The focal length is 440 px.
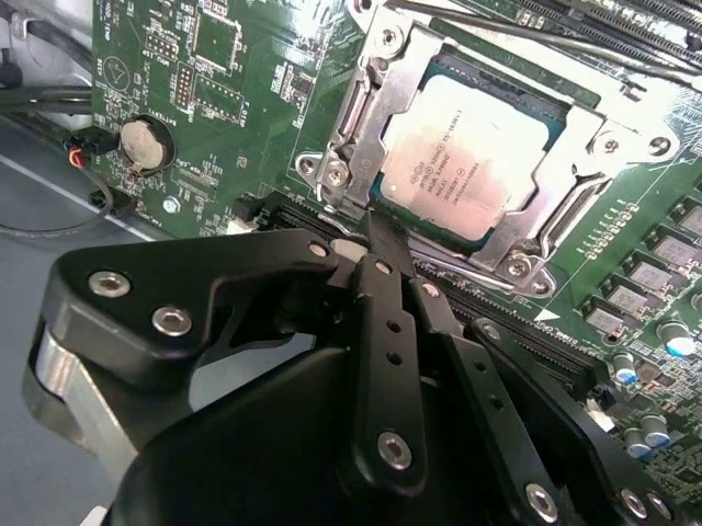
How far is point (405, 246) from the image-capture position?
0.499 feet

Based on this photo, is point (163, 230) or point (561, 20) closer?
point (561, 20)

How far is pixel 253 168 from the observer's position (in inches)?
6.67

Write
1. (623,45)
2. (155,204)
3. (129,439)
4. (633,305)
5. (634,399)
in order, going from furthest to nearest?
(155,204) > (634,399) > (633,305) > (623,45) > (129,439)

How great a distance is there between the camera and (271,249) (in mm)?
105

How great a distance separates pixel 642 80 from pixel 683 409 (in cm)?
12.2

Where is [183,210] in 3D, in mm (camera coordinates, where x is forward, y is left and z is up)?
(192, 73, 22)

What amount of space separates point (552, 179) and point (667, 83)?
0.119ft

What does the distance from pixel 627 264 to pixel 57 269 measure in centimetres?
15.3

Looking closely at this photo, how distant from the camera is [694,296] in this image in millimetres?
139

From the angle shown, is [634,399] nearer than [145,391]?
No

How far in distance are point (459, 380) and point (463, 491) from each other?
23mm

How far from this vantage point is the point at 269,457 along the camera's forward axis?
0.063 metres

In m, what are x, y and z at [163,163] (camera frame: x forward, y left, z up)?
(0.178, 0.076, 0.040)

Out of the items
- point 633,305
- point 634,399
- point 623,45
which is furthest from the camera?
point 634,399

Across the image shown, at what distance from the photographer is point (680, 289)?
0.456ft

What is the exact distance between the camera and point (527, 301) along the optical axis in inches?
6.28

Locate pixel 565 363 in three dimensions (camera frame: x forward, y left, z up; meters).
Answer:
(0.161, -0.081, -0.039)

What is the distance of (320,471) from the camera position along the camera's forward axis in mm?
64

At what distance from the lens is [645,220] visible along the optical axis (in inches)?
5.24

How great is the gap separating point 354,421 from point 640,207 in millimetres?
117

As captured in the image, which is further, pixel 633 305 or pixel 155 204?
pixel 155 204

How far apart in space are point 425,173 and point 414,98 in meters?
0.024
